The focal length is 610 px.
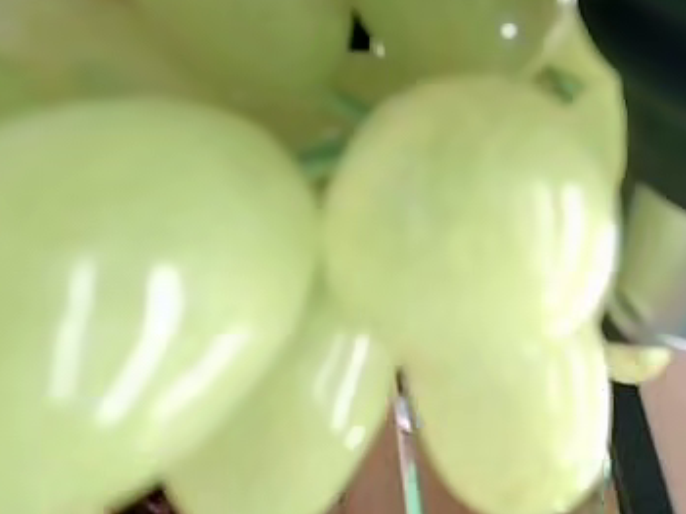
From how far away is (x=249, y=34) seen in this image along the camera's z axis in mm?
79

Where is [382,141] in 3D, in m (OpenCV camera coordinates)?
(0.005, -0.013, 0.070)

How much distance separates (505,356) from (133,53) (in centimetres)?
6.2

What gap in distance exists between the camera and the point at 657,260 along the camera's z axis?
0.262ft

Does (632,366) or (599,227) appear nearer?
(599,227)

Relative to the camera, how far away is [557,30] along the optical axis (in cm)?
7.3

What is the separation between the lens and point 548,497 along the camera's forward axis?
0.089 m

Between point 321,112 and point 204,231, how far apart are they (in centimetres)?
3.1

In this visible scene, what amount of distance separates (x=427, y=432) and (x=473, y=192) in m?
0.041

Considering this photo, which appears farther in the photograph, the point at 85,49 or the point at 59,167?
the point at 85,49

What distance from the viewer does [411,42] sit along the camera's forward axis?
7.8cm

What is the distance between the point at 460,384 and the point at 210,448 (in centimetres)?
3.5

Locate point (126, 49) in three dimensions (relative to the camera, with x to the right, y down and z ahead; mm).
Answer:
(-28, -28, 84)

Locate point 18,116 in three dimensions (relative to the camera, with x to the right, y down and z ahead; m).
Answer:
(-0.033, -0.015, 0.067)

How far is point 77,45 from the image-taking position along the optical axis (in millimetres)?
85

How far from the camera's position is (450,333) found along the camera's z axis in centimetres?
7.0

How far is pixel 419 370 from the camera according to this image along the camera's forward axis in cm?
7.8

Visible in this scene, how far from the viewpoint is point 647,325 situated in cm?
9.2

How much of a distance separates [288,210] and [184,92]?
0.026 meters
